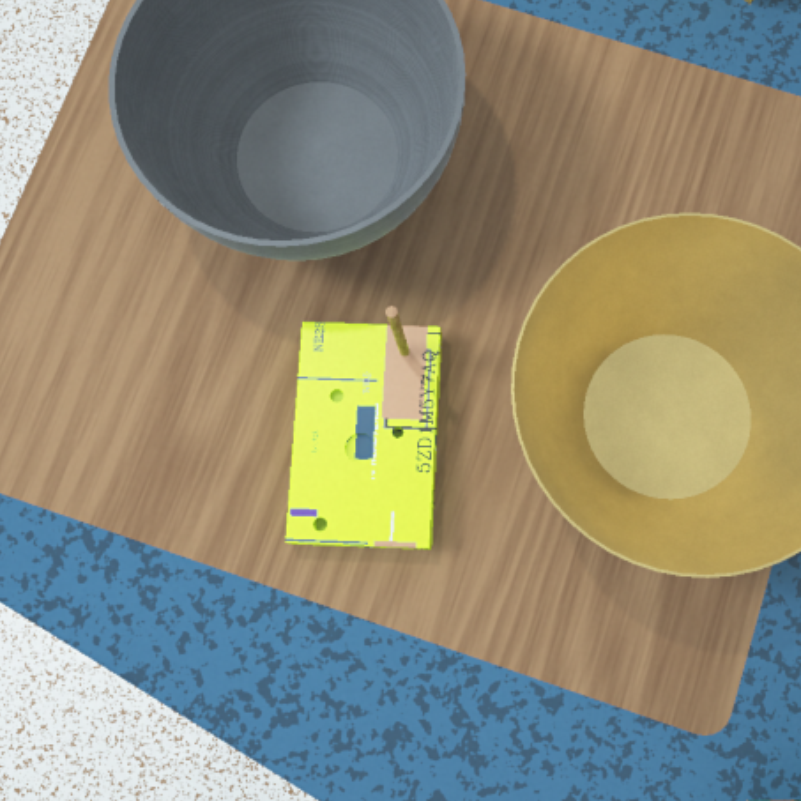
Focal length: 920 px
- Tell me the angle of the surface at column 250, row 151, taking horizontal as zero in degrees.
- about 0°
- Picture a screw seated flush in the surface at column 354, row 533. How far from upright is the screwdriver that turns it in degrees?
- about 0°
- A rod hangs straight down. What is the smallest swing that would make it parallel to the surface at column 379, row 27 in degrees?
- about 29°
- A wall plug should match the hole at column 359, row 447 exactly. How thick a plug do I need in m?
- about 0.014 metres
